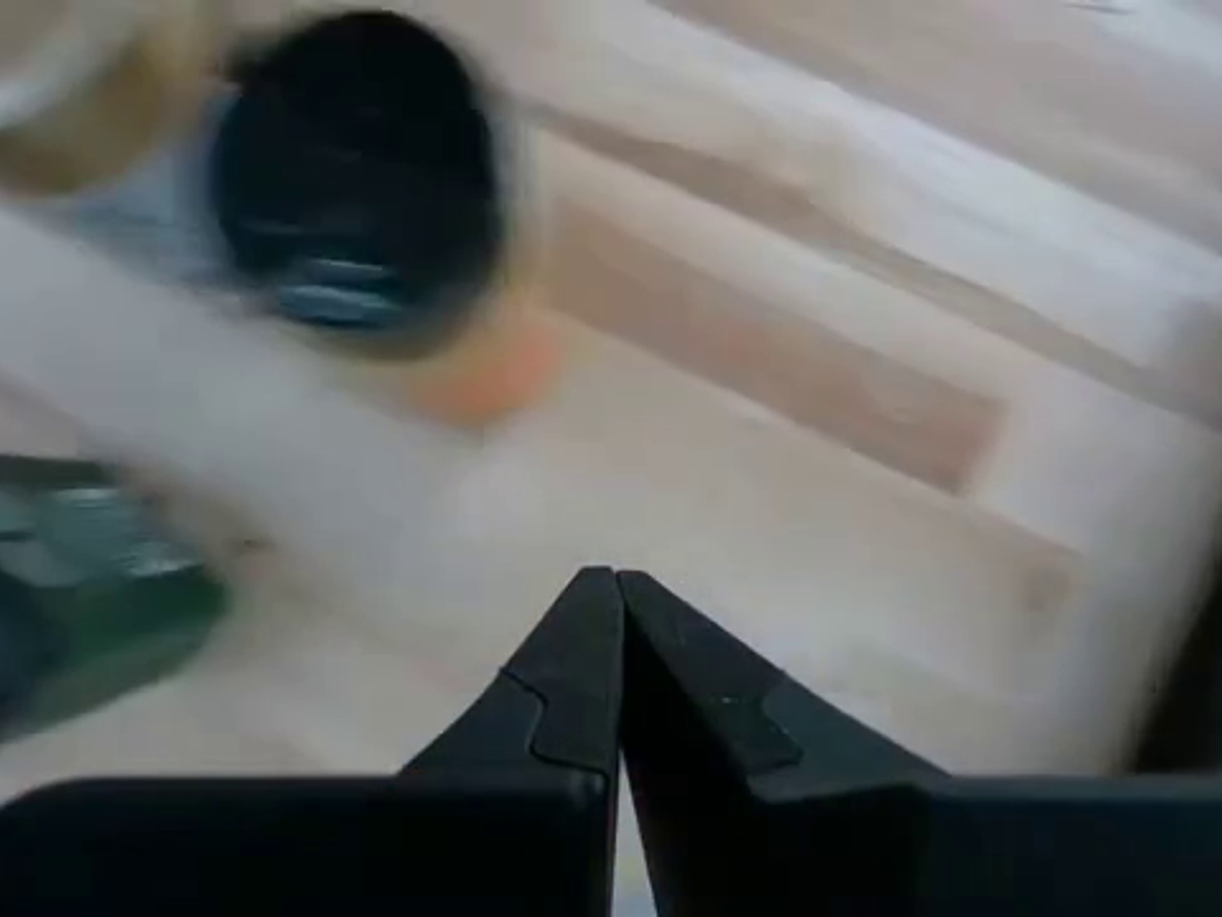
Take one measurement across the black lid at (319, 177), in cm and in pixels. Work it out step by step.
Actual size ≈ 3.9 cm
Endpoints: (213, 188), (494, 160)
Size in pixels = √((494 − 213)² + (188 − 160)²) = 282 px
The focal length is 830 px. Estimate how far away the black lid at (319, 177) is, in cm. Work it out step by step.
Depth = focal length × actual size ÷ size in pixels = 830 × 3.9 ÷ 282 = 11.5 cm
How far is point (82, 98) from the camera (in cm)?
11.9
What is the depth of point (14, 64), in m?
0.11
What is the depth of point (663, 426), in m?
0.22
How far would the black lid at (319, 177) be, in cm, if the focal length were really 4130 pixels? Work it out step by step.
Depth = focal length × actual size ÷ size in pixels = 4130 × 3.9 ÷ 282 = 57.1 cm
